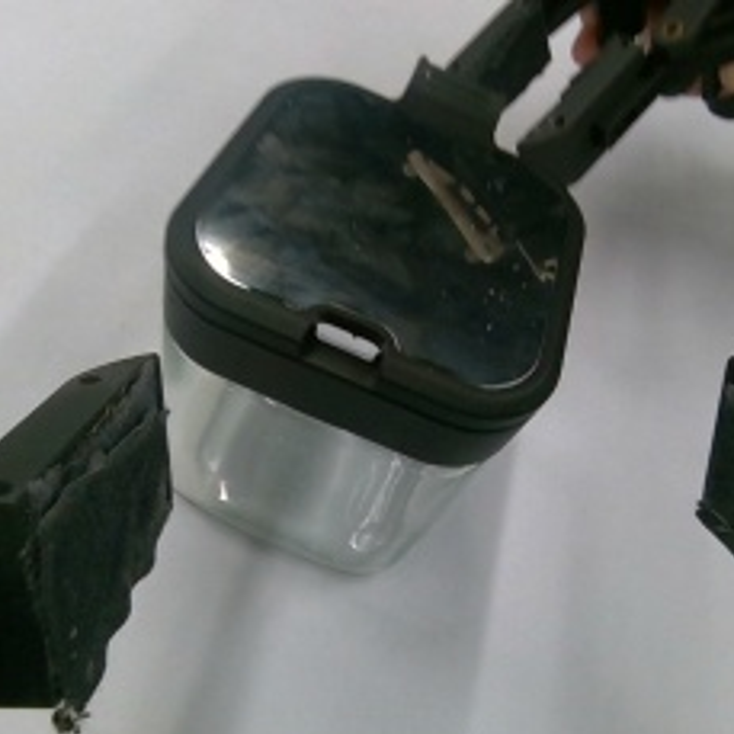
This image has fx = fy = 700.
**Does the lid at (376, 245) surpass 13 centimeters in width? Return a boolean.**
false

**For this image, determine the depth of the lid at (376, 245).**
128 millimeters

